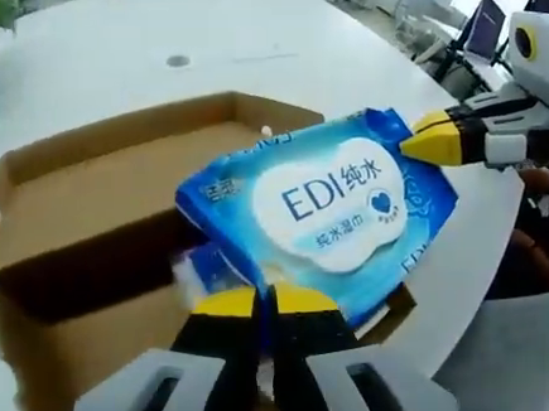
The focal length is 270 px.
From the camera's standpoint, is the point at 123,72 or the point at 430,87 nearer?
the point at 123,72

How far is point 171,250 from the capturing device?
8.06 inches

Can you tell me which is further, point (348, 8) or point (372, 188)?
point (348, 8)

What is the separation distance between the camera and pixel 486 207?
1.296 feet

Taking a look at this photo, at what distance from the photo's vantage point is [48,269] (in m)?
0.14

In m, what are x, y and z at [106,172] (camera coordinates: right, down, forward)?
(-0.166, -0.028, 0.226)

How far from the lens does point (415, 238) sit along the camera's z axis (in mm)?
159

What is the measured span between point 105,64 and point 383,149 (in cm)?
45.6

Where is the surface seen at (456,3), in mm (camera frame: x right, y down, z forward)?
(3142, -3198, 2684)

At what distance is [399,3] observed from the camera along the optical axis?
328.4 centimetres

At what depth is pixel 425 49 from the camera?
184.3 cm

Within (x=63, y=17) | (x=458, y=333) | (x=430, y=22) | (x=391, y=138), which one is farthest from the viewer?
(x=430, y=22)

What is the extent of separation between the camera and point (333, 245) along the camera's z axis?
0.14 m

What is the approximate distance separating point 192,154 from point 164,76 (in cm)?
20.0

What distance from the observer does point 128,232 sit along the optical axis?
6.41 inches

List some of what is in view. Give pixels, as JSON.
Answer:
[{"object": "open brown cardboard box", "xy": [91, 196]}]

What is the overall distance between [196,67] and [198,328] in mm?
427
